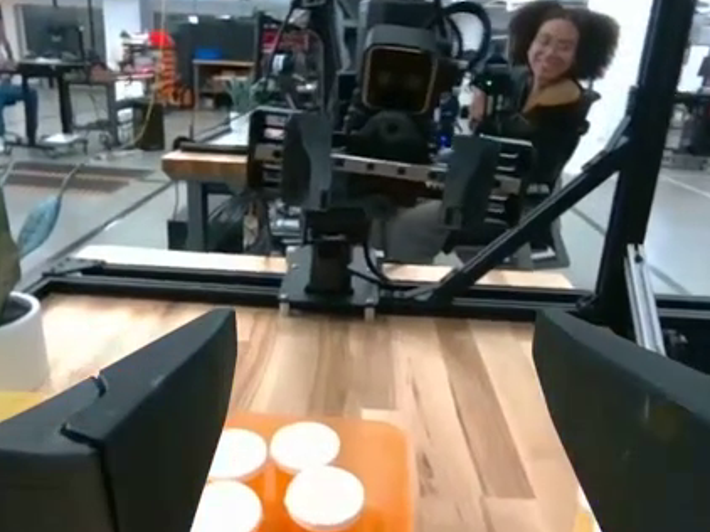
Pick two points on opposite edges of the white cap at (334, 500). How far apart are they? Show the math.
Actual size ≈ 4.6 cm
Endpoints: (285, 500), (364, 500)
Size in pixels = 364 − 285 = 79 px
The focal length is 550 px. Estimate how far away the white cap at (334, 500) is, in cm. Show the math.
Distance from the camera = focal length × actual size ÷ size in pixels = 550 × 4.6 ÷ 79 = 32.0 cm
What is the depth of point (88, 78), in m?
4.86
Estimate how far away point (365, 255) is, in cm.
76.2
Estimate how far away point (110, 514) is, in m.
0.06
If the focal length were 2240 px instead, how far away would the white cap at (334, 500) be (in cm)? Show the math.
Distance from the camera = focal length × actual size ÷ size in pixels = 2240 × 4.6 ÷ 79 = 130.4 cm
